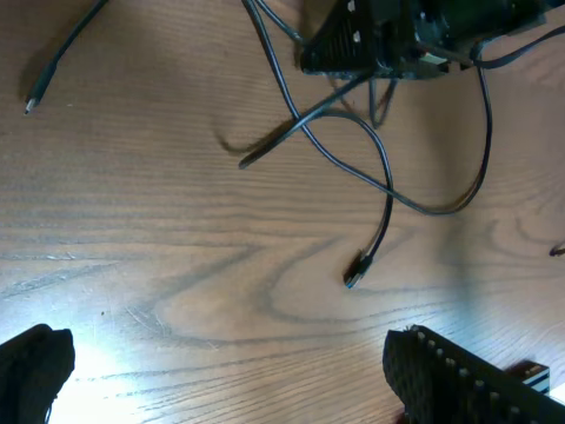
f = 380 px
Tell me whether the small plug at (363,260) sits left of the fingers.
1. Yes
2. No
2. No
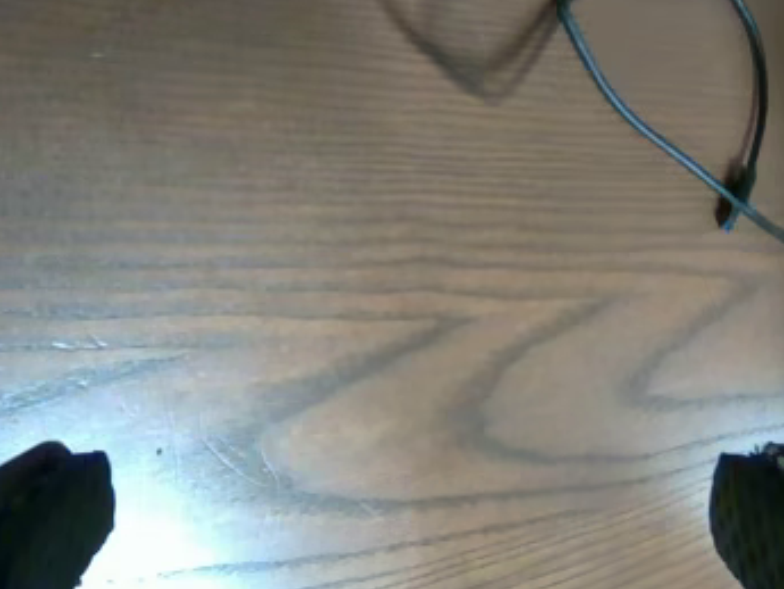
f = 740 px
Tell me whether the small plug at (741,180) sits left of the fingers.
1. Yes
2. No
2. No
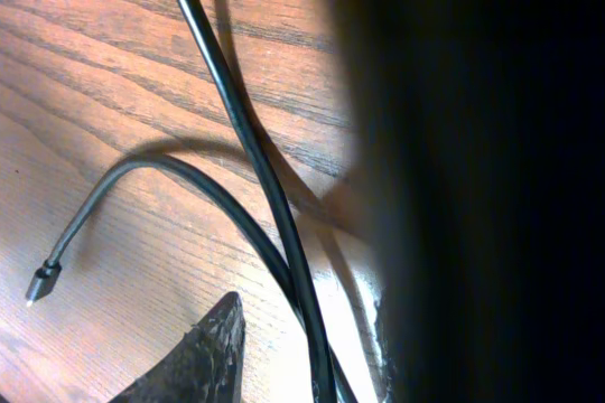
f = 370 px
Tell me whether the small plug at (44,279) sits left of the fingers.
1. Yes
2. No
1. Yes
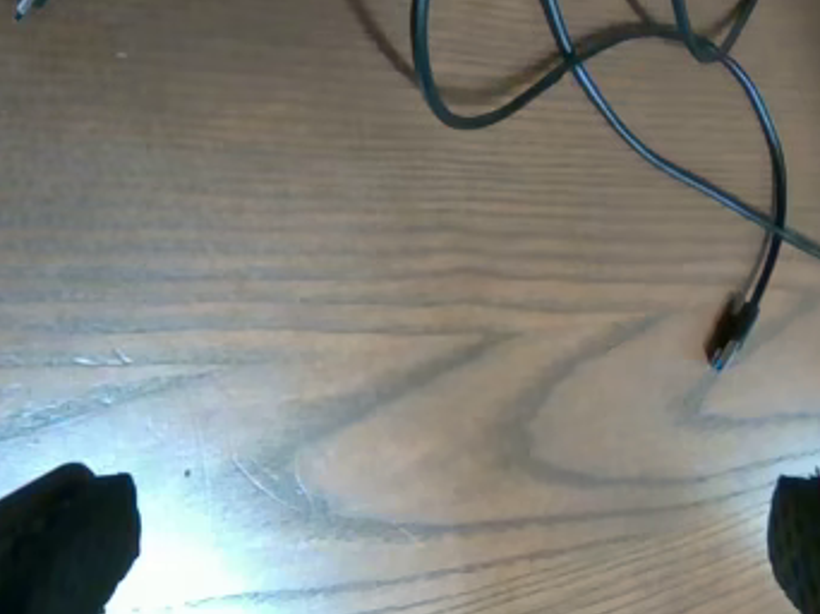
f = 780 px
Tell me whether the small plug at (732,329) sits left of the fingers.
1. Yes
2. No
2. No
